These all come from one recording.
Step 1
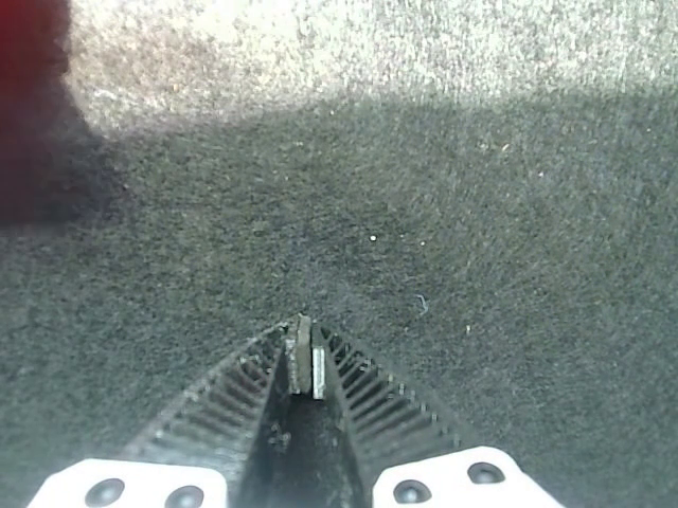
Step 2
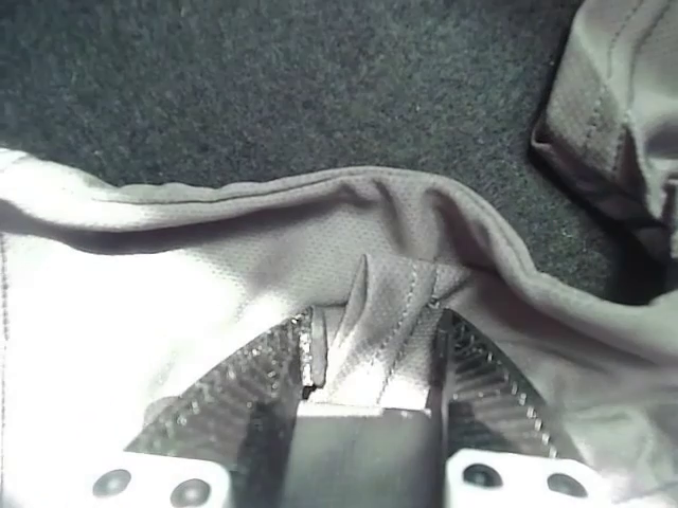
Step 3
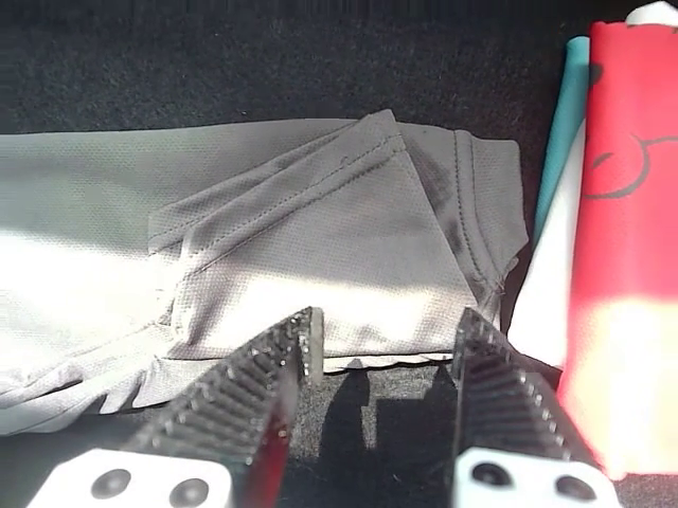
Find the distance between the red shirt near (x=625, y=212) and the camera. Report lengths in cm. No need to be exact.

16 centimetres.

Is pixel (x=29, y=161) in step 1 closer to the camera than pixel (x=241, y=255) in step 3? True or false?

True.

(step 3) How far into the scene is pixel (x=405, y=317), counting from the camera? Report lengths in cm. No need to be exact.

22 centimetres.

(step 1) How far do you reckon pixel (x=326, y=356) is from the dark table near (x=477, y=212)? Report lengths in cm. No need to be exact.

5 centimetres.

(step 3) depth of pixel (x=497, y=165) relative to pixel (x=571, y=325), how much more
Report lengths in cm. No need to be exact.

4 centimetres.

